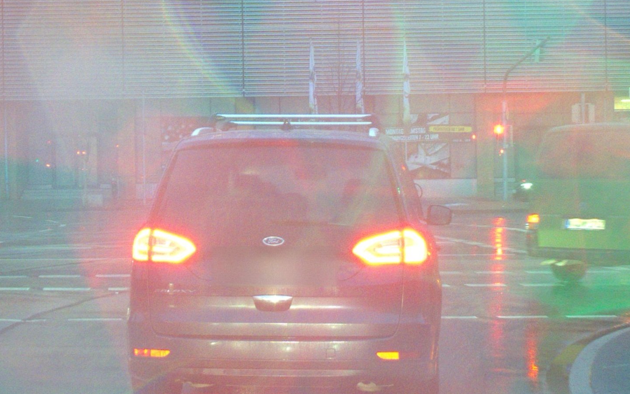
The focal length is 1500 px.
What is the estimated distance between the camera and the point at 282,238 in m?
7.99

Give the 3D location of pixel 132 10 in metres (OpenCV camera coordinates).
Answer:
(-8.15, -8.26, 66.86)

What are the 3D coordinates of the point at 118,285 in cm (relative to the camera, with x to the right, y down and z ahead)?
(-105, 47, 798)

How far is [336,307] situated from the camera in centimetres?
798

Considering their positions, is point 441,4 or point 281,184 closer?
point 281,184

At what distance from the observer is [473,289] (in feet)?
26.3

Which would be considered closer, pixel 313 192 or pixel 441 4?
pixel 313 192

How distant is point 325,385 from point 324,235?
787 mm

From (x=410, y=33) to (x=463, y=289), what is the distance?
59.1 m

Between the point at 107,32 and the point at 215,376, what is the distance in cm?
6022

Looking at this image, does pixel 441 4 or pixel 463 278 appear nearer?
pixel 463 278

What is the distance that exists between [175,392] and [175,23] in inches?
2352

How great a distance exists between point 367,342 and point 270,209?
0.88 m

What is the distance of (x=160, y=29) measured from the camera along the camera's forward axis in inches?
2631

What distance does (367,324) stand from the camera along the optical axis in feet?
26.1

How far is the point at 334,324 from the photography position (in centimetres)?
796

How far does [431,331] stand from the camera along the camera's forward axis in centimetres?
797

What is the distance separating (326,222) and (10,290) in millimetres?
1707

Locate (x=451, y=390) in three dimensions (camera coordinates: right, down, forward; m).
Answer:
(0.73, 1.03, 8.03)

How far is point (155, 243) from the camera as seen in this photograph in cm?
809

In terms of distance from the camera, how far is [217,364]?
26.3ft
